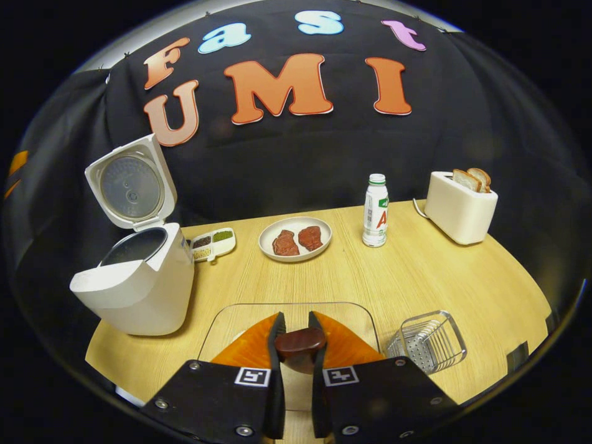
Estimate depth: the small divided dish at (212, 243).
Approx. 59.3cm.

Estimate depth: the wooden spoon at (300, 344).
Approx. 8.0cm.

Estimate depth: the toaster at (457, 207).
Approx. 36.4cm.

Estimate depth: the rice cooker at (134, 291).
Approx. 20.8cm.

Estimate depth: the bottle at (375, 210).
Approx. 42.1cm.

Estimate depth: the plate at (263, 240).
Approx. 55.2cm.

